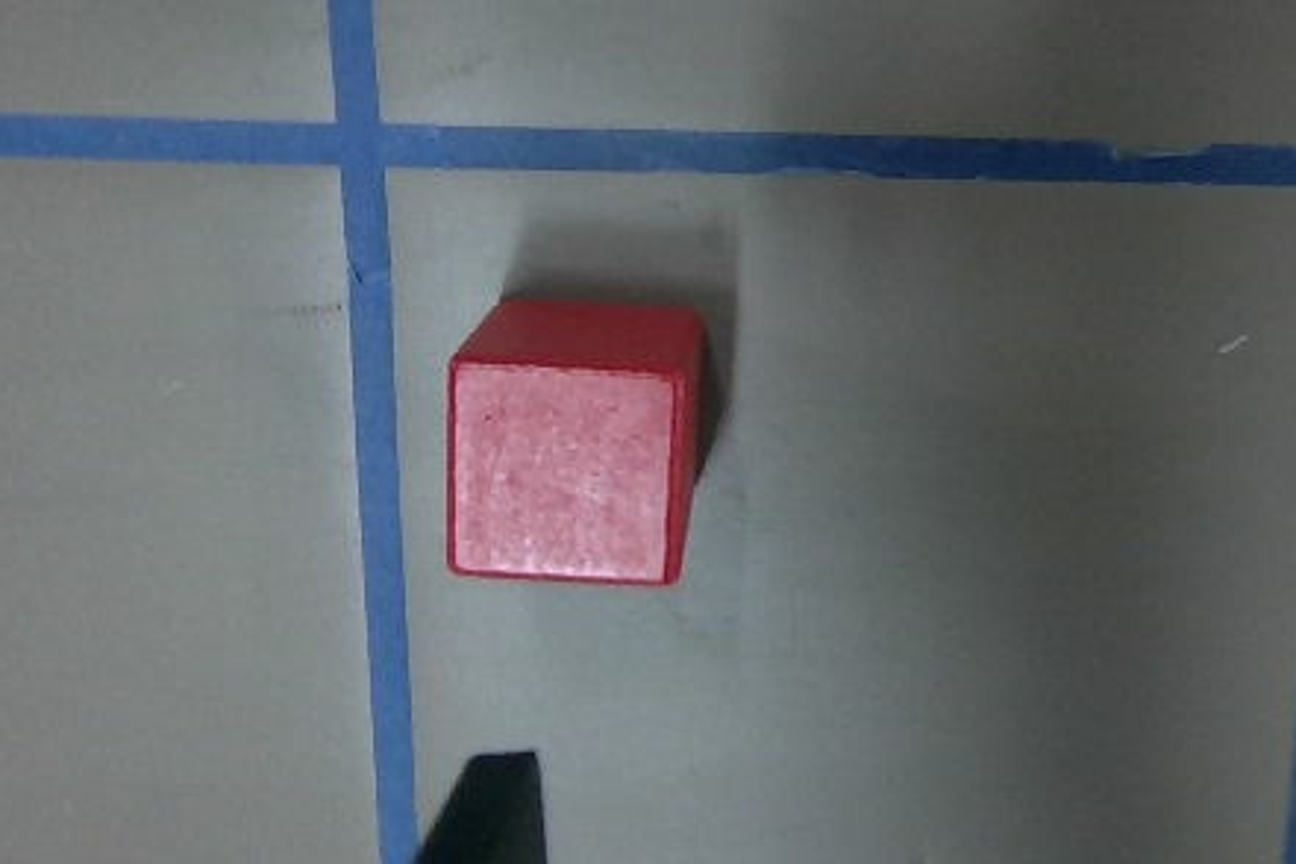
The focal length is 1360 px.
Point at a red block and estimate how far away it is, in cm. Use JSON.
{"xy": [571, 392], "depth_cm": 28.0}
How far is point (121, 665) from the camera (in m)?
0.344
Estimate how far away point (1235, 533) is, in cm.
34.6
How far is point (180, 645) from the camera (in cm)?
34.3
